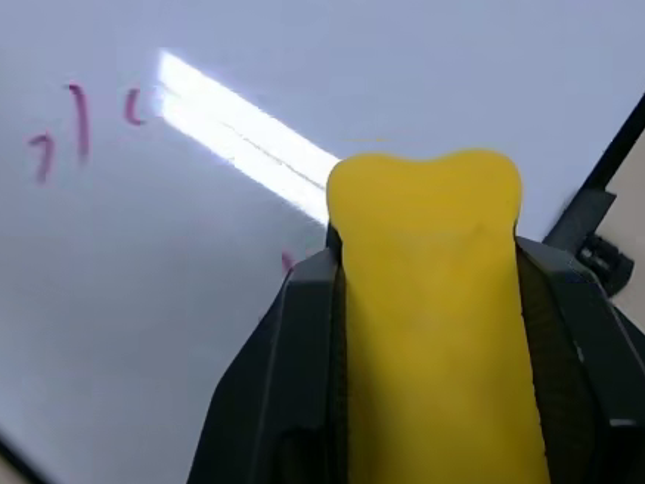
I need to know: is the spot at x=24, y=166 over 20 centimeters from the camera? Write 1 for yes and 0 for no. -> 0
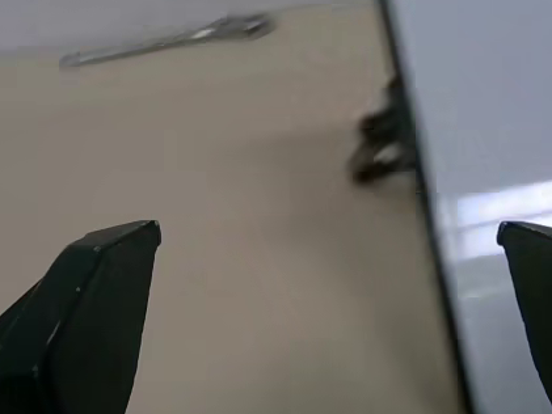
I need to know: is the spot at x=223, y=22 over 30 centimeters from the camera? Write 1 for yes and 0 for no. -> 1
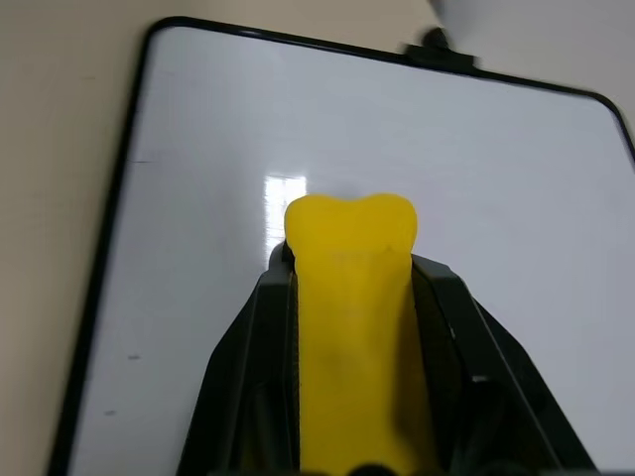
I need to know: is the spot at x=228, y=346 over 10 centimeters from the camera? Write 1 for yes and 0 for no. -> 0
